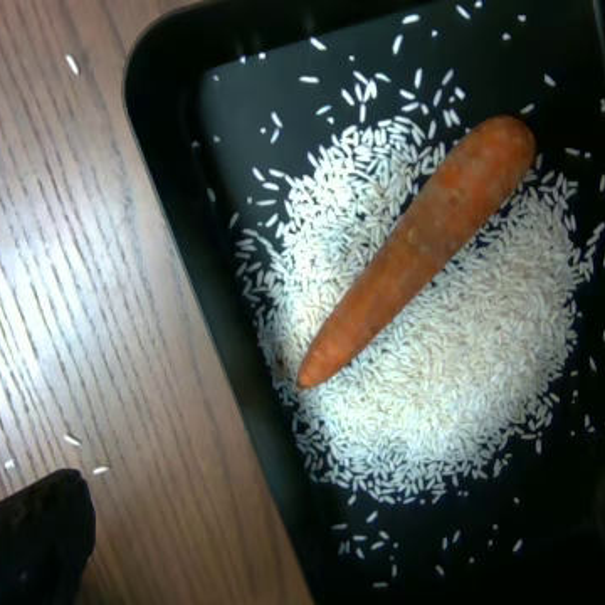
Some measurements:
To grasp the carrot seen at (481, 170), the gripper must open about 2.2 cm.
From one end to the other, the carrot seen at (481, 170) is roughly 12.7 cm.
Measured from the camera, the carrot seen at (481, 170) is 19.3 cm away.
